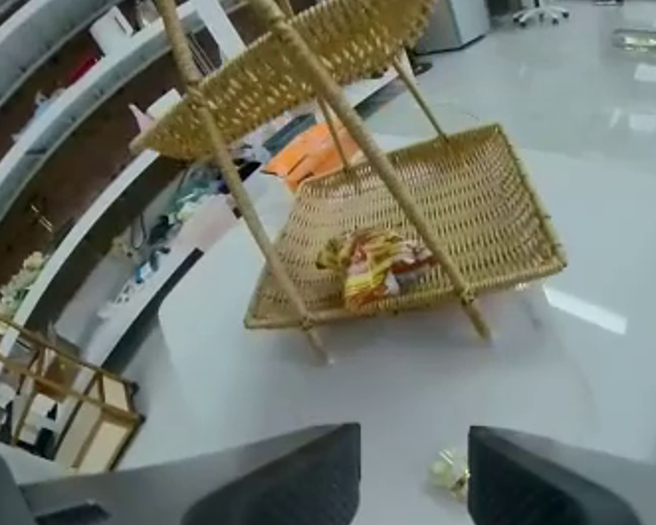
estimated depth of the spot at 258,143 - 149.4 centimeters.
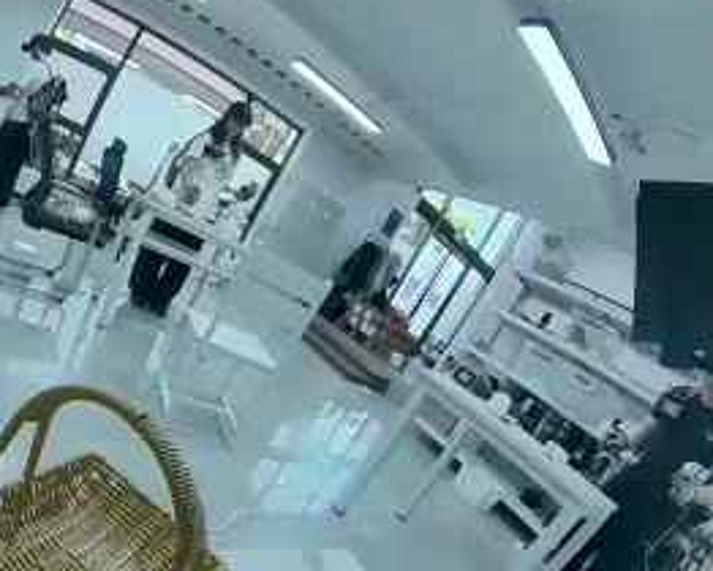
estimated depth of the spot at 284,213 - 536.9 centimeters.
